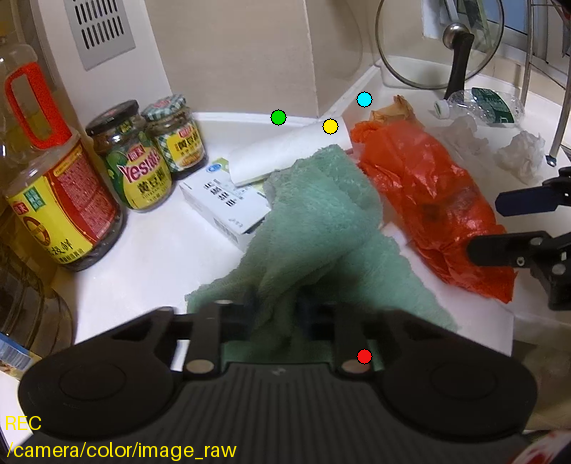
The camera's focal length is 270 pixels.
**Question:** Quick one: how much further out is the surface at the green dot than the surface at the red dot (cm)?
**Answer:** 22.1 cm.

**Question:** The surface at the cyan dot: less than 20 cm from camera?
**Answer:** No.

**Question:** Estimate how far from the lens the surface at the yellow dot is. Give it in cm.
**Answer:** 21.0 cm.

